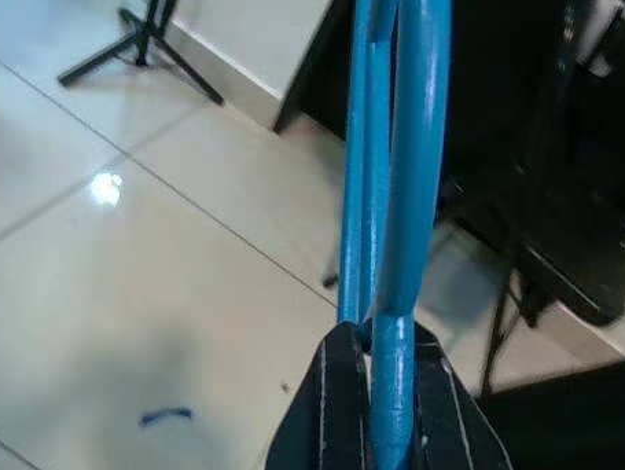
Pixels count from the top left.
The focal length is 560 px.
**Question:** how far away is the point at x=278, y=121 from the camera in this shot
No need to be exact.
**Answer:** roughly 1.26 meters

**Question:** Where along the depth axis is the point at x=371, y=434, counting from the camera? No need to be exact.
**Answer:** roughly 0.07 meters

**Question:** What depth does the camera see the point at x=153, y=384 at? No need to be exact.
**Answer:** roughly 0.81 meters

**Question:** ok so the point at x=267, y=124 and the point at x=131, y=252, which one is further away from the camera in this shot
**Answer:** the point at x=267, y=124

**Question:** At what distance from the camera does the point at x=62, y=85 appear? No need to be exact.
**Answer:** roughly 1.06 meters

